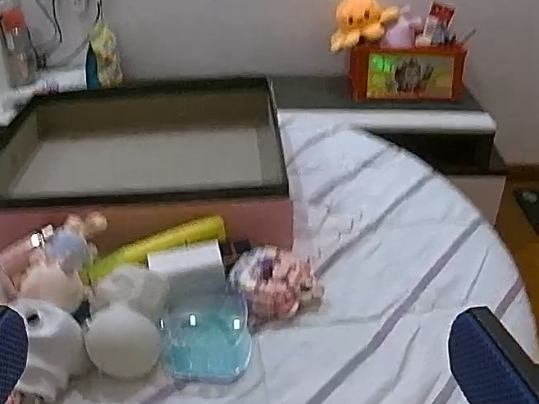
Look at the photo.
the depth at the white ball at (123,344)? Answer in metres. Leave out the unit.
0.275

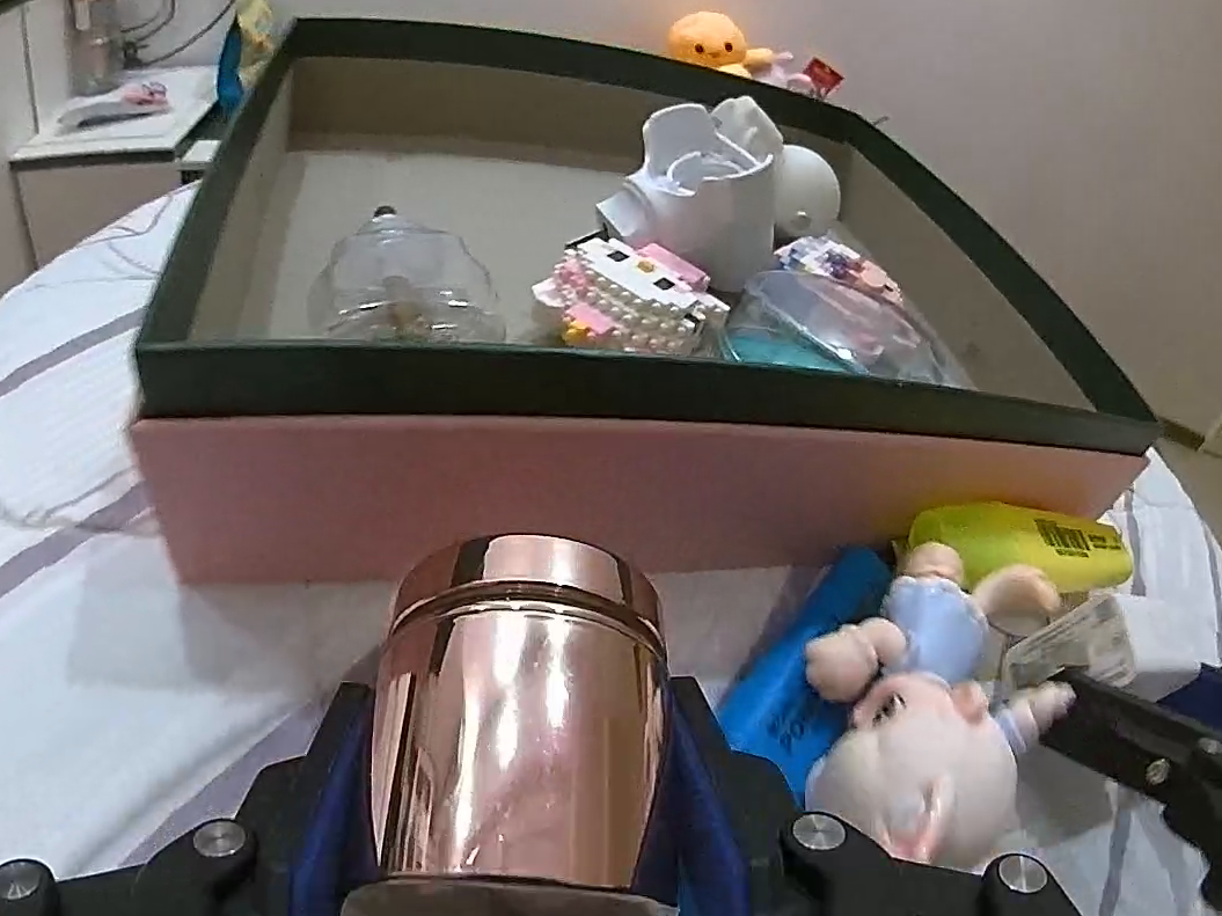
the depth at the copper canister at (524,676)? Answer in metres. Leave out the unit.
0.092

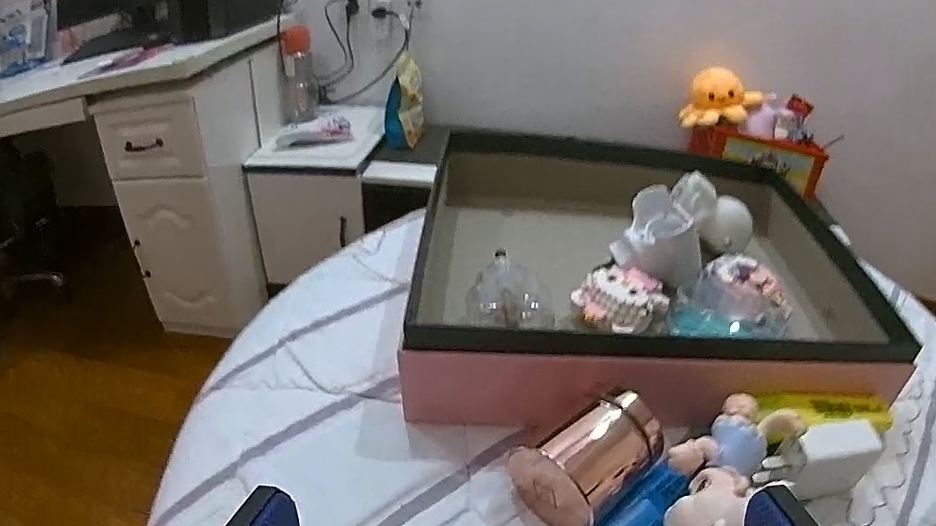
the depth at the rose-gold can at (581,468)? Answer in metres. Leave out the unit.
0.198

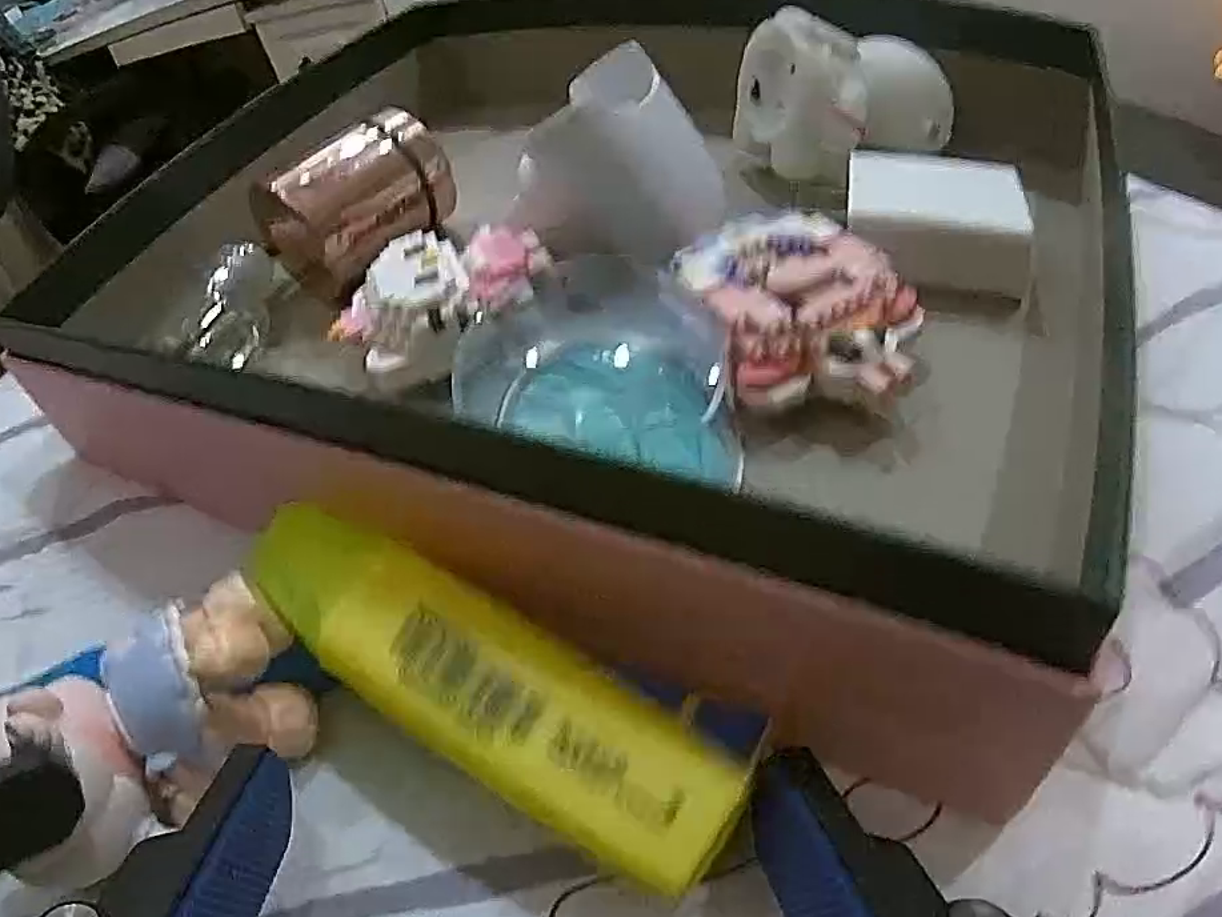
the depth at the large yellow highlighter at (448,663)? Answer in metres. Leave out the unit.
0.124

